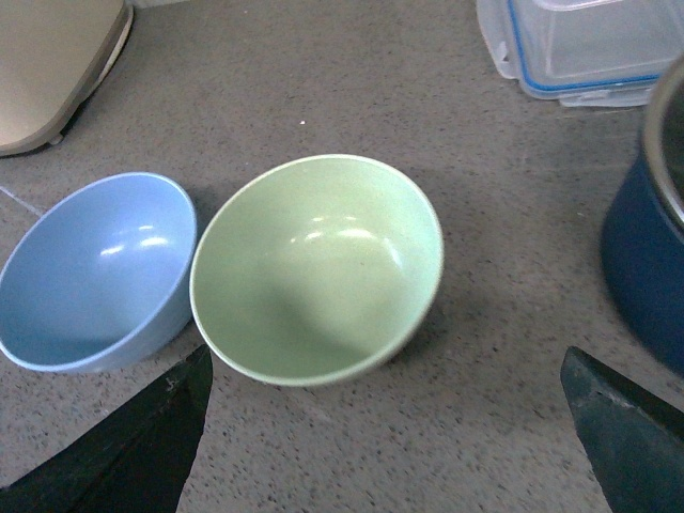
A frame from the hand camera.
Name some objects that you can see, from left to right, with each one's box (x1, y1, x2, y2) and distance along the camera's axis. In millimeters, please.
blue bowl: [0, 172, 198, 372], 301 mm
beige appliance: [0, 0, 134, 156], 405 mm
green bowl: [190, 155, 444, 386], 277 mm

